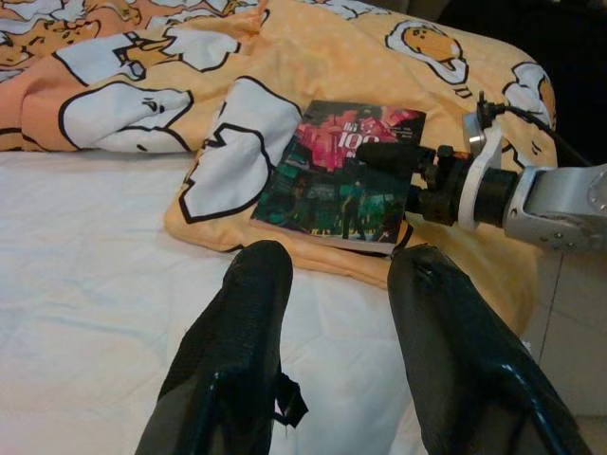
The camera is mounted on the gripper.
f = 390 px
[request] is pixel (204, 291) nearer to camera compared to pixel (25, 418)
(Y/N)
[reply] N
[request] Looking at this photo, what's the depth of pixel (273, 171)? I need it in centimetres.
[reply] 39.1 cm
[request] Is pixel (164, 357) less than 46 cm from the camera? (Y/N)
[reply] Y
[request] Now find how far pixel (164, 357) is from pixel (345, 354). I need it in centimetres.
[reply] 13.6 cm
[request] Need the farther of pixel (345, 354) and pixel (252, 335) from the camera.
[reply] Pixel (345, 354)
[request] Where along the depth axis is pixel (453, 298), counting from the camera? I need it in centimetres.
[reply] 7.2 cm
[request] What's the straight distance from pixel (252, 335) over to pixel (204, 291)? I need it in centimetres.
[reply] 26.8 cm
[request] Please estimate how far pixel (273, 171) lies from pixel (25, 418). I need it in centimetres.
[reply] 27.3 cm
